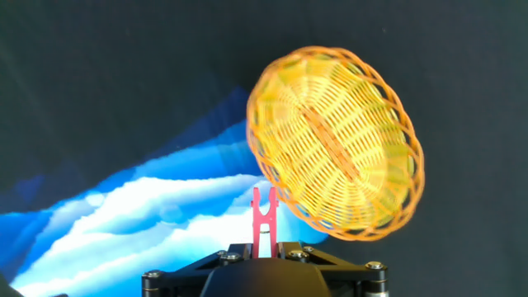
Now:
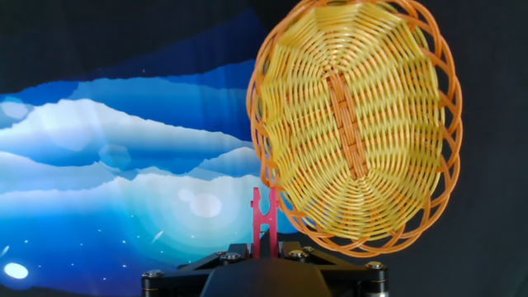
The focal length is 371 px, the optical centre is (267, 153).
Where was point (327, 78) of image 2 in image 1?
[303, 114]
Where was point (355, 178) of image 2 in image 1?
[351, 180]
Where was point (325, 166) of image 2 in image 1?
[325, 177]
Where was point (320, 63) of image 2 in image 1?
[294, 105]
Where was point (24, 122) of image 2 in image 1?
[102, 206]
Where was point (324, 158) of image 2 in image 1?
[322, 172]
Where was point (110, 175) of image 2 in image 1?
[169, 229]
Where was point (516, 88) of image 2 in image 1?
[447, 79]
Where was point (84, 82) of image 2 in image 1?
[139, 166]
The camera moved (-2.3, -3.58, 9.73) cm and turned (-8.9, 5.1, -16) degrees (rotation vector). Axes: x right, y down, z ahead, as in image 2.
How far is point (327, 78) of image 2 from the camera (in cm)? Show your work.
In image 1: (303, 114)
Lens distortion: small
Without the rotation = (303, 114) rotated by (8.9, -5.1, 16) degrees = (288, 63)
Shift in x = 288 - 327 = -39 px
Pixels from centre = 288 - 267 = 21 px
Depth = (focal length * move right - pixels from centre * move ahead) / shift = (371 * (-2.3) - 21 * 9.73) / (-39) = (-853.3 - 204.33) / (-39) = -1057.63 / (-39) = 27.1 cm
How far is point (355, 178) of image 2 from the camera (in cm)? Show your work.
In image 1: (351, 180)
Lens distortion: small
Without the rotation = (351, 180) rotated by (8.9, -5.1, 16) degrees = (314, 140)
Shift in x = 314 - 355 = -41 px
Pixels from centre = 314 - 267 = 47 px
Depth = (focal length * move right - pixels from centre * move ahead) / shift = (371 * (-2.3) - 47 * 9.73) / (-41) = (-853.3 - 457.31) / (-41) = -1310.61 / (-41) = 32.0 cm
